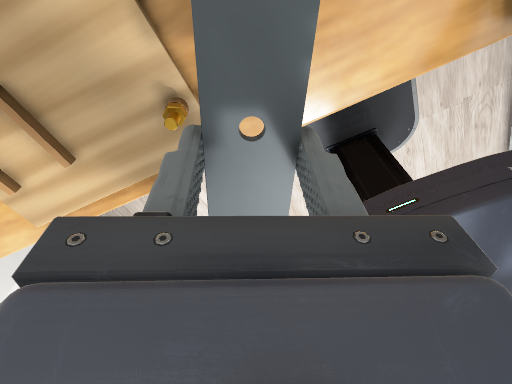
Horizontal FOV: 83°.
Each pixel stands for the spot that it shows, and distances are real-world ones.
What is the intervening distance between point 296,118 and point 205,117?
0.044 metres

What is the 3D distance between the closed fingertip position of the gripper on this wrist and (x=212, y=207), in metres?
0.044

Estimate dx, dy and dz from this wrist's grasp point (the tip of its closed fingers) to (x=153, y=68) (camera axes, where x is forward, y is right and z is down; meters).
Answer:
(0.123, -0.098, -0.094)

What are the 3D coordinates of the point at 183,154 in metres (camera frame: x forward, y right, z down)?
(0.127, -0.032, -0.016)

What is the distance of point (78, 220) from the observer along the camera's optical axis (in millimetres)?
75

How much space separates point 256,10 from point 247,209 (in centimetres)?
10.2

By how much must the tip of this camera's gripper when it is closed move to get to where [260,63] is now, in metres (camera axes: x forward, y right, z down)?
(-0.039, 0.005, -0.027)

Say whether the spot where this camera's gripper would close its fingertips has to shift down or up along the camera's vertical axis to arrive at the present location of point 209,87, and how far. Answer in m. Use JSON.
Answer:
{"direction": "up", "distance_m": 0.018}

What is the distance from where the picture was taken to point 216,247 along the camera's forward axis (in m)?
0.070

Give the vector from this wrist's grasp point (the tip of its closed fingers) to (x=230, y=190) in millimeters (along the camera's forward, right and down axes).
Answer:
(2, -11, 27)

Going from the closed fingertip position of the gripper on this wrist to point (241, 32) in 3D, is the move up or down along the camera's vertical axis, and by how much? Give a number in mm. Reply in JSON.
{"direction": "up", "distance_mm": 36}

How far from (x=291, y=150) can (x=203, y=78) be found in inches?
2.18

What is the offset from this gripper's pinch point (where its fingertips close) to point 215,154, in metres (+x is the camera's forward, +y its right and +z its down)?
(-0.013, -0.018, 0.009)

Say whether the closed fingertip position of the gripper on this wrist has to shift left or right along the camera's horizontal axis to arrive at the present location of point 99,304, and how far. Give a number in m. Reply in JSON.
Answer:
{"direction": "left", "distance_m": 0.027}

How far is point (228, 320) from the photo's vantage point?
0.179 feet

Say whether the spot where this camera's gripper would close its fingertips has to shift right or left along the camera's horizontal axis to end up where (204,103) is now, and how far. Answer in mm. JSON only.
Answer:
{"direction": "left", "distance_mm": 20}

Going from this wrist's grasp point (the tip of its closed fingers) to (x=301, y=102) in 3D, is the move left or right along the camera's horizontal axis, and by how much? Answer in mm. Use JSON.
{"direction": "right", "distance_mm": 25}

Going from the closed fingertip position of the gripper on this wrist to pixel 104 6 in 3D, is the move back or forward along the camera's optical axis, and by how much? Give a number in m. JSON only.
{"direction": "forward", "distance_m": 0.090}

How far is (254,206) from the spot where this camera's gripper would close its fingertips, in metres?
0.038

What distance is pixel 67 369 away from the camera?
0.154 ft
